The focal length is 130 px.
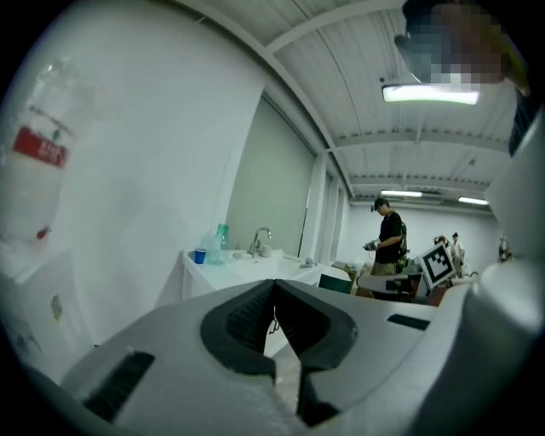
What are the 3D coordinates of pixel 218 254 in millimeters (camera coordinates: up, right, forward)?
(-213, -304, 686)

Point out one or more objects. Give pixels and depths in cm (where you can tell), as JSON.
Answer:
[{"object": "white sink counter", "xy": [247, 265], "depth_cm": 88.1}, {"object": "pale green bottle", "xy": [220, 238], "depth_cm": 70.4}, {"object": "small blue cup", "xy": [201, 256], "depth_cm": 63.2}, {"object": "person", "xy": [390, 247]}, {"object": "faucet", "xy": [254, 247], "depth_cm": 99.0}]

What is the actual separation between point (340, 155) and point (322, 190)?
100.5cm

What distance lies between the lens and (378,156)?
207.4 cm

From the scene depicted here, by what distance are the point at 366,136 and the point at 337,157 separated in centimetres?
68.8

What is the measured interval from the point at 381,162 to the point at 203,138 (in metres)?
3.312

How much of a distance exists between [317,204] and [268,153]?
118.3 centimetres

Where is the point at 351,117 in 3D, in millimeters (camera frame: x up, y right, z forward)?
(1537, 1229, 1508)

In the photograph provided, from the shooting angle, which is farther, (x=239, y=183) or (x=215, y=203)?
(x=239, y=183)

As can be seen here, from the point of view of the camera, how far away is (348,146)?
192.7cm

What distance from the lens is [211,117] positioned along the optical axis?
69.6 cm

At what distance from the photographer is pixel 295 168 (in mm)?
1762

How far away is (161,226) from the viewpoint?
568mm

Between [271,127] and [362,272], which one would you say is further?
[362,272]

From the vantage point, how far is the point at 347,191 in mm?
3586

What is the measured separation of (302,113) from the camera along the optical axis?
1.523 meters

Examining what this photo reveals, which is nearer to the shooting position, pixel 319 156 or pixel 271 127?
pixel 271 127

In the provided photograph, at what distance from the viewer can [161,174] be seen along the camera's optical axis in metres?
0.543
